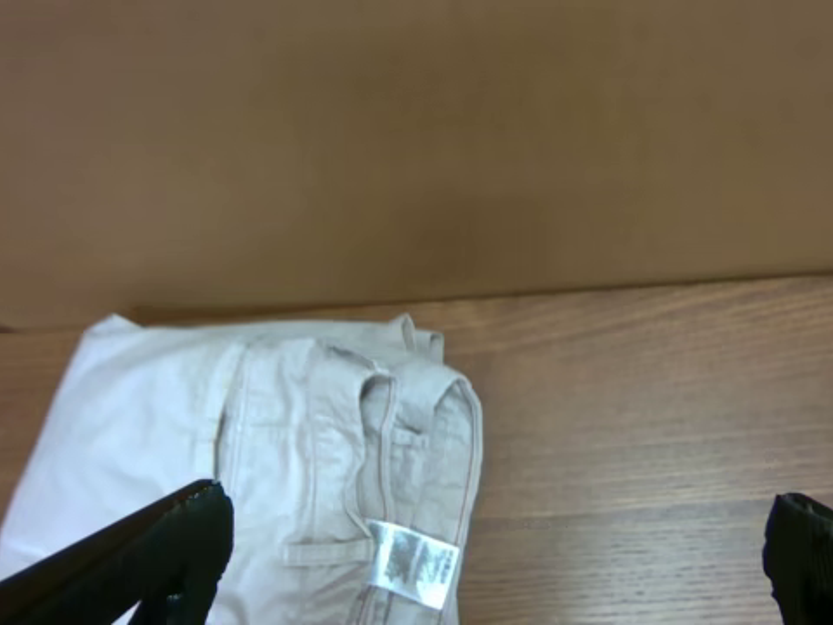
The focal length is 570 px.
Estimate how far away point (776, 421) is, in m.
0.397
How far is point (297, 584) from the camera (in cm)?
32.2
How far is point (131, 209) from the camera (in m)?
0.326
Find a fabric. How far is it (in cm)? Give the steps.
Position in the image: (313, 410)
Opposite edges: (26, 471), (478, 471)
Apparent size = 478 - 26 = 452 px
Actual size ~ 27.5 cm
Depth = focal length * actual size / apparent size = 570 * 27.5 / 452 = 34.7 cm
